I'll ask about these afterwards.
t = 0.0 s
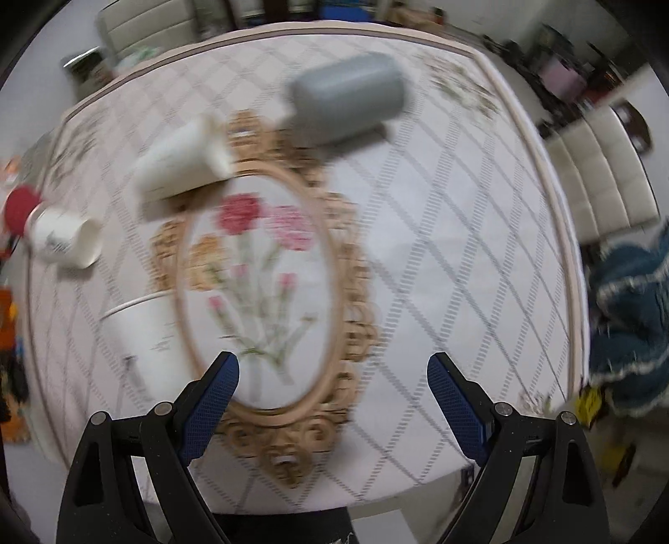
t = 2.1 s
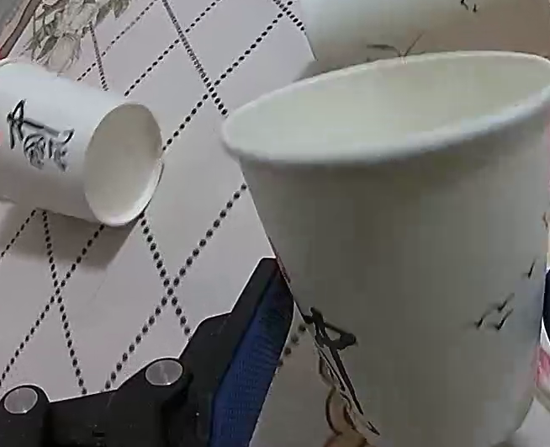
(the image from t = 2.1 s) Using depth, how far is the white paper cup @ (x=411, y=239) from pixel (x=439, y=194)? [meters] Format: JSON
{"answer_m": 0.009}
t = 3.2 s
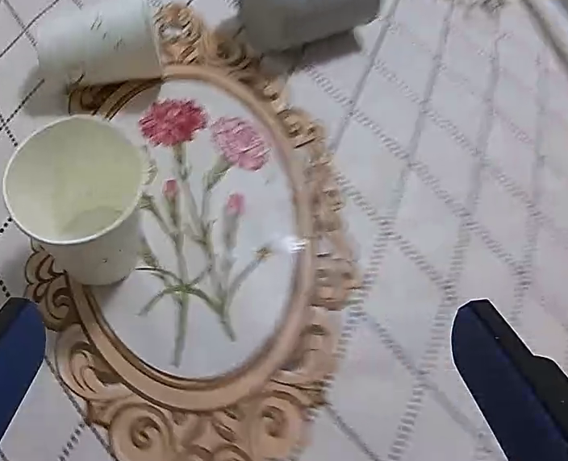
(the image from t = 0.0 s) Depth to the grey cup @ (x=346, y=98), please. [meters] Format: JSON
{"answer_m": 0.174}
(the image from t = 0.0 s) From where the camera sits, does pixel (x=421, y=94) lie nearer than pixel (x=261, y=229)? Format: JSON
{"answer": false}
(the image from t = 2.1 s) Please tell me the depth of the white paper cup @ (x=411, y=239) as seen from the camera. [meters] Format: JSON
{"answer_m": 0.077}
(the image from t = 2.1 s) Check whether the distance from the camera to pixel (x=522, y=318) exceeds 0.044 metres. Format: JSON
{"answer": true}
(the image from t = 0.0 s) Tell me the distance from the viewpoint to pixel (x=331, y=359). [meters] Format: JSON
{"answer_m": 0.219}
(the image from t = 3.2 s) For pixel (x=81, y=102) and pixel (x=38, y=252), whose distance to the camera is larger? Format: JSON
{"answer": "pixel (x=81, y=102)"}
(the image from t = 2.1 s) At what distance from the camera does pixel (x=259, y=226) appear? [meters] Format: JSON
{"answer_m": 0.203}
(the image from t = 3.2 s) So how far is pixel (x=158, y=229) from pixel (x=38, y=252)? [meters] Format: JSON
{"answer_m": 0.080}
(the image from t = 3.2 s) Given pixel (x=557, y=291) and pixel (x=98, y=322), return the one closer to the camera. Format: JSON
{"answer": "pixel (x=98, y=322)"}
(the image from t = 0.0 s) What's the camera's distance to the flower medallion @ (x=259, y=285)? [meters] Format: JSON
{"answer_m": 0.219}
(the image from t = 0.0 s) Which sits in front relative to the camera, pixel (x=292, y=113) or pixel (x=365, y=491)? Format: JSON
{"answer": "pixel (x=365, y=491)"}
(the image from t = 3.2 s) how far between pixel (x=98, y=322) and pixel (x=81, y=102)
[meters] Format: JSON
{"answer_m": 0.168}
